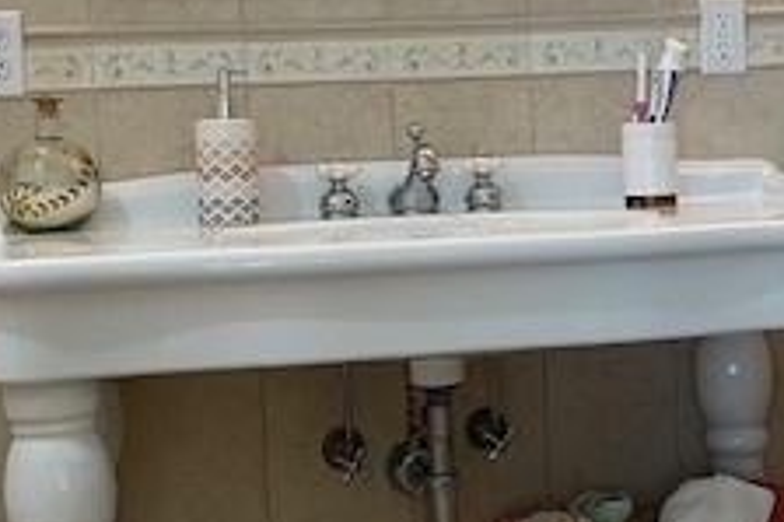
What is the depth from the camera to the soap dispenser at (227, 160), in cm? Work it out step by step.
Opposite edges: (220, 68), (231, 230)
True size across the line of sight ≈ 19.6 cm
Apparent size = √((231 − 220)² + (230 − 68)²) = 162 px
Focal length ≈ 1580 px
Depth = focal length × true size ÷ apparent size = 1580 × 19.6 ÷ 162 = 191.2 cm
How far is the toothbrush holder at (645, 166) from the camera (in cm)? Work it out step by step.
Opposite edges: (648, 120), (650, 211)
True size across the line of sight ≈ 10.7 cm
Apparent size = √((650 − 648)² + (211 − 120)²) = 91 px
Depth = focal length × true size ÷ apparent size = 1580 × 10.7 ÷ 91 = 185.8 cm
